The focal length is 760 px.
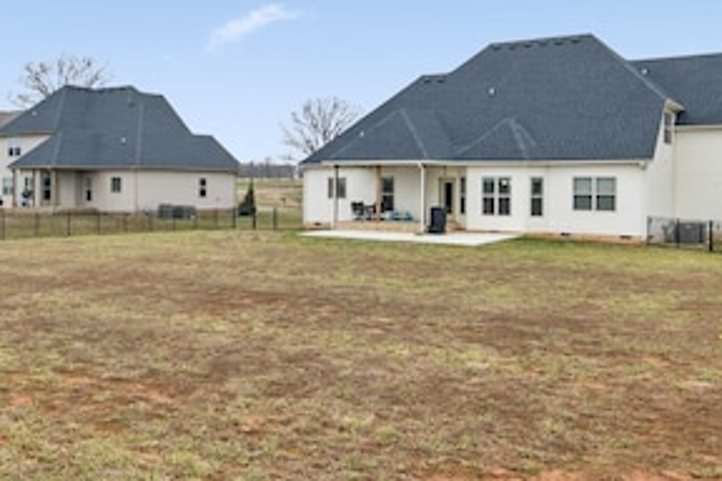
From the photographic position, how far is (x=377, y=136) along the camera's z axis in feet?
113

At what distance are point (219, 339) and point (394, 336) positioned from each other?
2.70 metres

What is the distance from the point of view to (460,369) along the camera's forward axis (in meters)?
9.99

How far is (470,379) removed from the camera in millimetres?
9494

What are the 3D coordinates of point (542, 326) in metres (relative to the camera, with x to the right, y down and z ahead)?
(2.91, 1.39, 13.26)

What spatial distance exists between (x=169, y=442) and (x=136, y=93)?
45848 mm

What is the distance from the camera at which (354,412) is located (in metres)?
7.94

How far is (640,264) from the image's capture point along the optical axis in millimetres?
23885

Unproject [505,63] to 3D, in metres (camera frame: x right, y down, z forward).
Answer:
(6.53, -8.30, 36.24)

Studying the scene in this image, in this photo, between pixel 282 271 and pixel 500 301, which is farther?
pixel 282 271

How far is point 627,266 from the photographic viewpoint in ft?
75.9

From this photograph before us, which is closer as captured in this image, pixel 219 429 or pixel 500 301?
pixel 219 429

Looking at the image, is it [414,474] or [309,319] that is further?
[309,319]

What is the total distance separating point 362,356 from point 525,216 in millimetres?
22822

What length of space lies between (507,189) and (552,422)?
25171 millimetres

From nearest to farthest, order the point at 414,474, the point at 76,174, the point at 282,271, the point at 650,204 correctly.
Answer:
1. the point at 414,474
2. the point at 282,271
3. the point at 650,204
4. the point at 76,174

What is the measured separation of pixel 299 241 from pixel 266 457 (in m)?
22.8

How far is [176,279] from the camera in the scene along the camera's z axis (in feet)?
59.9

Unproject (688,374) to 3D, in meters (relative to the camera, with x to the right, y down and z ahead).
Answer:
(3.98, 1.63, 10.30)

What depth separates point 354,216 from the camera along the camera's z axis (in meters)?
35.0

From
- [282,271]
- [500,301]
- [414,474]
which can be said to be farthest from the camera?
[282,271]

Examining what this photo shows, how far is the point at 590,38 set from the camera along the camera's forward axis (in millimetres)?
35728

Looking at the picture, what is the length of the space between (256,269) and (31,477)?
49.5 feet
